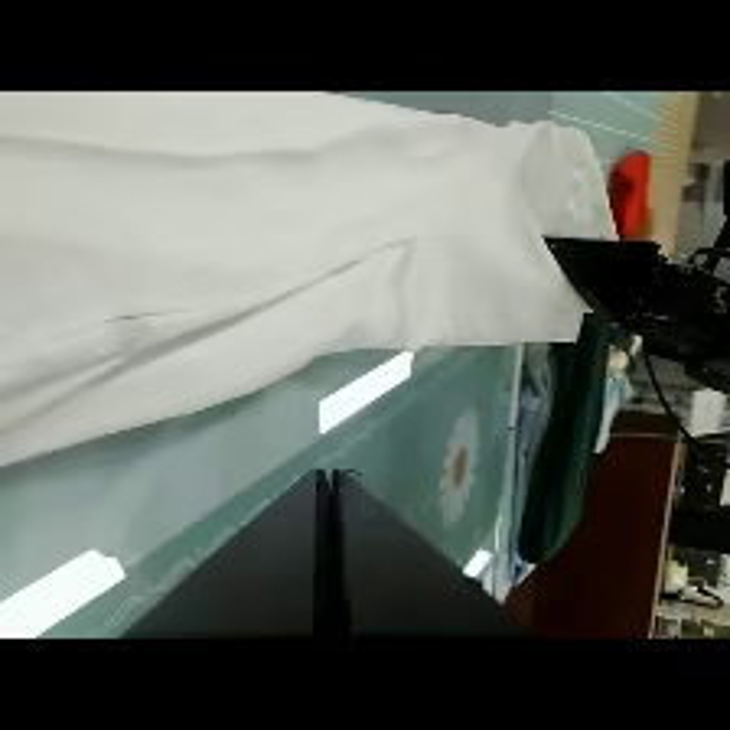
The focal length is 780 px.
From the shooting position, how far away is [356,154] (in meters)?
0.453

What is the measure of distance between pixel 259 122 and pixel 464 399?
0.415 metres

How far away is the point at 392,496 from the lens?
1.931ft

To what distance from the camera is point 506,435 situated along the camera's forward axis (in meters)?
0.884

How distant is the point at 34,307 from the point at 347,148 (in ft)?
0.765

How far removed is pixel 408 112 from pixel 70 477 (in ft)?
1.084

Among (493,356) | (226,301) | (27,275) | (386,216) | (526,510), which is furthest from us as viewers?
(526,510)

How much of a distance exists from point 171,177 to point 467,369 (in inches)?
17.60

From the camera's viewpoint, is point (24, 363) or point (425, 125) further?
point (425, 125)

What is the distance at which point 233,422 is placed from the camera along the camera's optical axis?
0.381m

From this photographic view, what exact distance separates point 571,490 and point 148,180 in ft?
2.778

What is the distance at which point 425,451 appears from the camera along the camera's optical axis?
25.26 inches

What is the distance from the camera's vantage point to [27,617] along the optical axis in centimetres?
28.3

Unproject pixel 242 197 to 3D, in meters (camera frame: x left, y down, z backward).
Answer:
(0.044, -0.082, -0.356)

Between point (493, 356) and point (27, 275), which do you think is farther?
point (493, 356)

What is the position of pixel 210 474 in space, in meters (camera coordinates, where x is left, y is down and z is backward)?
(0.061, 0.046, -0.371)

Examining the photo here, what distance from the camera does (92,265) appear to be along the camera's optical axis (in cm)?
28.2

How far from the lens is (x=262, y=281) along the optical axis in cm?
38.0

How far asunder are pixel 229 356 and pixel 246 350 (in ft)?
0.044

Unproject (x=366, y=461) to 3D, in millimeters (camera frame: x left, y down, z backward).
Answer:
(-18, 57, -535)

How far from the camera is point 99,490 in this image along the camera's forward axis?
30.5cm

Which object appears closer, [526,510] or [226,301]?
[226,301]

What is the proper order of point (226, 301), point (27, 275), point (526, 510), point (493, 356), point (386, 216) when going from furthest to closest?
point (526, 510) > point (493, 356) > point (386, 216) > point (226, 301) > point (27, 275)
